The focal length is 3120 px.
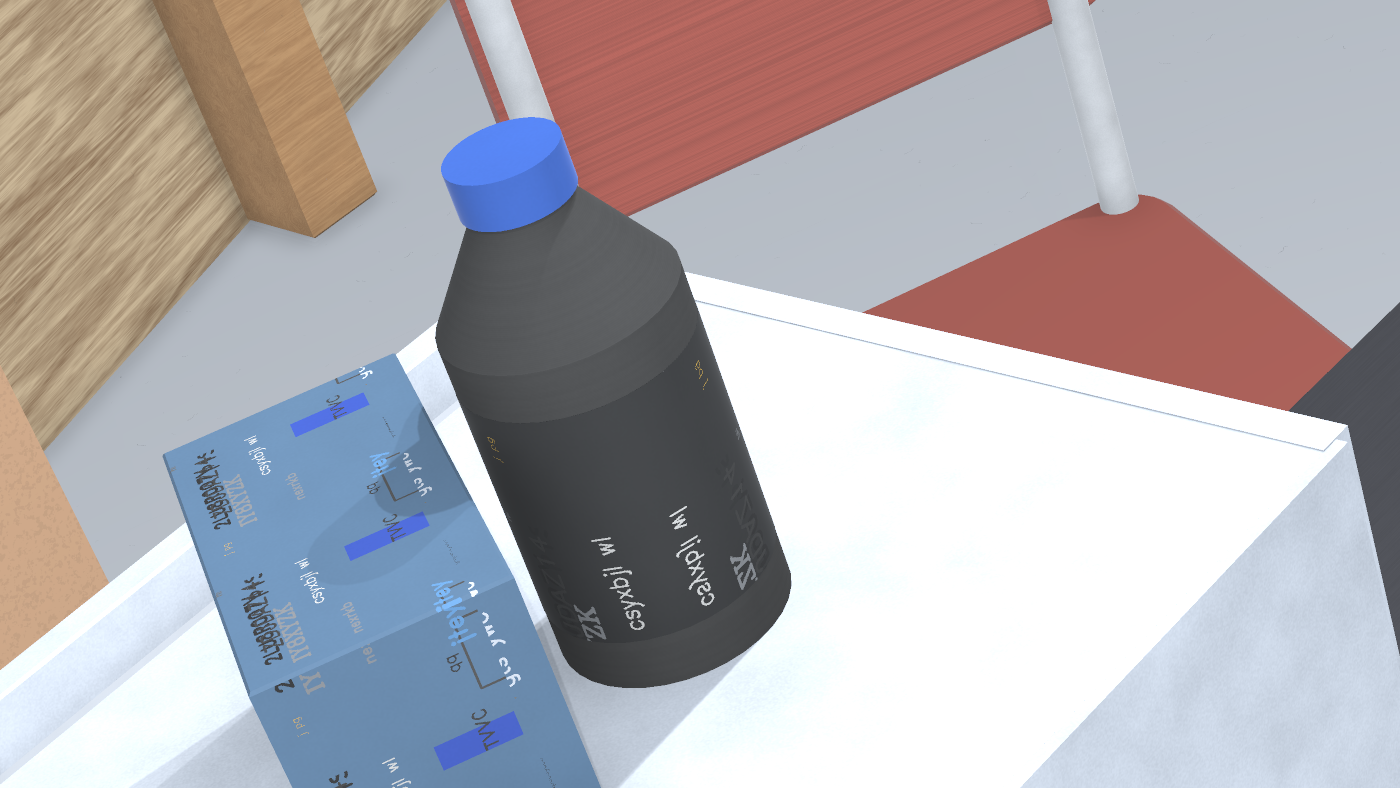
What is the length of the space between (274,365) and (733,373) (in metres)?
2.539

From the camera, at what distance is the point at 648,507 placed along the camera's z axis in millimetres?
755

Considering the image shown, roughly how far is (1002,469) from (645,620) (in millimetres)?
109

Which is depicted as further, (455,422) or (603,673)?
(455,422)

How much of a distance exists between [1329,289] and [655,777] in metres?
2.245

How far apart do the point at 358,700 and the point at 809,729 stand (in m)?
0.116

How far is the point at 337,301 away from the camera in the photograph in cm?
346.8

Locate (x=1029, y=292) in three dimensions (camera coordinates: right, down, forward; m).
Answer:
(0.231, -0.071, 2.181)

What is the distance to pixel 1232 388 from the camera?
2013 millimetres

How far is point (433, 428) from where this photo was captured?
761mm

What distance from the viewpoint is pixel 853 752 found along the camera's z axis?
739 millimetres

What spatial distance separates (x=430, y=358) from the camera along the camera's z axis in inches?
38.78

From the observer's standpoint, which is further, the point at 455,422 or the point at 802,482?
the point at 455,422

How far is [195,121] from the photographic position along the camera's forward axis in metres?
3.609

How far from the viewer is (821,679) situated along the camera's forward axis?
766mm

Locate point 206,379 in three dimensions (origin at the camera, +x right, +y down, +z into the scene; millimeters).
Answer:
(-540, -16, 3409)

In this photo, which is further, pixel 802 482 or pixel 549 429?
pixel 802 482

